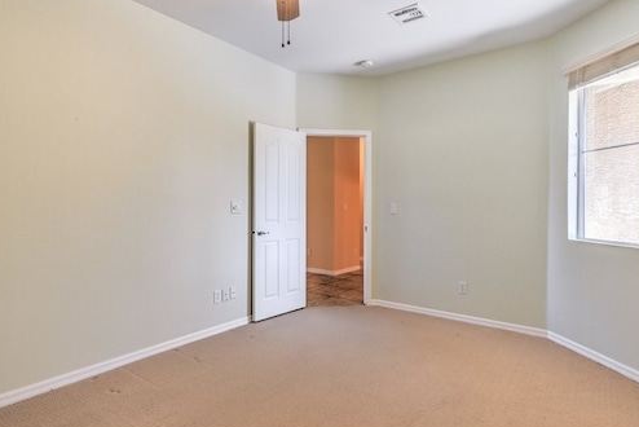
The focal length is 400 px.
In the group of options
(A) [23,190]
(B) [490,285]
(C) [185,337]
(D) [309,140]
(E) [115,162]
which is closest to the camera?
(A) [23,190]

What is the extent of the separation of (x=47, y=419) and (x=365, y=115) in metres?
3.94

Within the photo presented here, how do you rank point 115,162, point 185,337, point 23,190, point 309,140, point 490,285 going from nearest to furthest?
point 23,190
point 115,162
point 185,337
point 490,285
point 309,140

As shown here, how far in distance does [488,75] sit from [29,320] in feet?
14.0

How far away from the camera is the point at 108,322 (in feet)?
9.14

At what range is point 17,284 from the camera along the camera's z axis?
231 centimetres

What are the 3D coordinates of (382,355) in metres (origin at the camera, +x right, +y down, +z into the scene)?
(0.48, 1.10, 3.21)

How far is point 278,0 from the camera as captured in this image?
211 cm

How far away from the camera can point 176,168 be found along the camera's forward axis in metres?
3.24

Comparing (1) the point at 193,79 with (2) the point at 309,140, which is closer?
(1) the point at 193,79

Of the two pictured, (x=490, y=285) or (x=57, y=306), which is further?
(x=490, y=285)

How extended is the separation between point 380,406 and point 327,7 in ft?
8.95

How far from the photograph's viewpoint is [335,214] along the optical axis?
6593 millimetres

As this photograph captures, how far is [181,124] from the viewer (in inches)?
129

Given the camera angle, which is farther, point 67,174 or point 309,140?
point 309,140

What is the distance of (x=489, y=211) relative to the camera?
4.03 meters

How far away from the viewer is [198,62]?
134 inches

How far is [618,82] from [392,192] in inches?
86.0

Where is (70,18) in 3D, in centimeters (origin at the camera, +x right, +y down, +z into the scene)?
(-163, -128, 253)

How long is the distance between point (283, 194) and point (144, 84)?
71.0 inches

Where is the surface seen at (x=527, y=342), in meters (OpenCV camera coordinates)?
(1.78, 1.10, 3.60)

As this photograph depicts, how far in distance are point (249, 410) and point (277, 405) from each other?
0.56ft

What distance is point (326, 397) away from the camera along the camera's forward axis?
2494 millimetres
